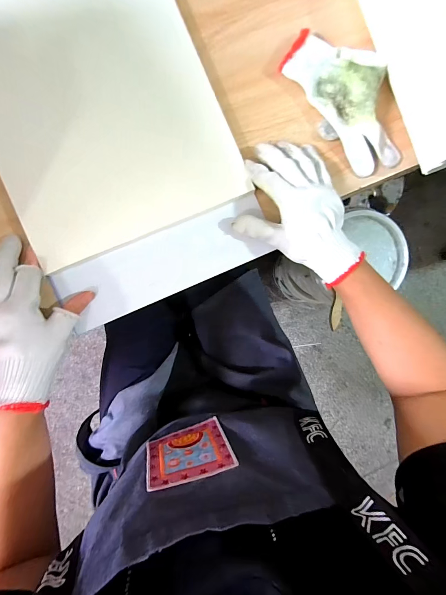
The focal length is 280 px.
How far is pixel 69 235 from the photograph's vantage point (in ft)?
1.070

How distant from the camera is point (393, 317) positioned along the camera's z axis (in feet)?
1.050

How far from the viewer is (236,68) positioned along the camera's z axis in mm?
352

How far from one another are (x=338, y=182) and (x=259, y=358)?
0.283 meters

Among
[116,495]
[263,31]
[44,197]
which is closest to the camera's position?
[116,495]

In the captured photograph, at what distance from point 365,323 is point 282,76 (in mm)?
321

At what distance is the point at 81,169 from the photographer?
12.82 inches

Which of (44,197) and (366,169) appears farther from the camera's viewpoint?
(366,169)

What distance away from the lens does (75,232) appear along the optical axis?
1.076 feet

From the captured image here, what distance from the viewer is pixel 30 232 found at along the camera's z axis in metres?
0.319

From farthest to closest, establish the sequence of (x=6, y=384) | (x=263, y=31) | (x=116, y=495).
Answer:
(x=263, y=31), (x=6, y=384), (x=116, y=495)

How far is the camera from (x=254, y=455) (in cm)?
26.6

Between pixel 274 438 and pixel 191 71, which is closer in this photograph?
pixel 274 438

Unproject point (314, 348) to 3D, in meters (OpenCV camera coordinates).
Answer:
(0.388, 0.217, 1.207)

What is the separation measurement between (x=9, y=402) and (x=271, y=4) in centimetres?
54.8

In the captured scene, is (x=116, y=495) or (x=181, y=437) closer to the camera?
(x=116, y=495)

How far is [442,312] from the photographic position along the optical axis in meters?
1.237

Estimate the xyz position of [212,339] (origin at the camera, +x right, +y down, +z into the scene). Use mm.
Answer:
(-18, 69, 470)

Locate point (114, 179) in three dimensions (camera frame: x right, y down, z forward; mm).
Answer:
(-128, -139, 337)

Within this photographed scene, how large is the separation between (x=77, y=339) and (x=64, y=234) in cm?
91.8

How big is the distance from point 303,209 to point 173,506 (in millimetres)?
306

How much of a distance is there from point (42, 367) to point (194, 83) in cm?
36.0

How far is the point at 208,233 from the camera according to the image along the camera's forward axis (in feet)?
1.147
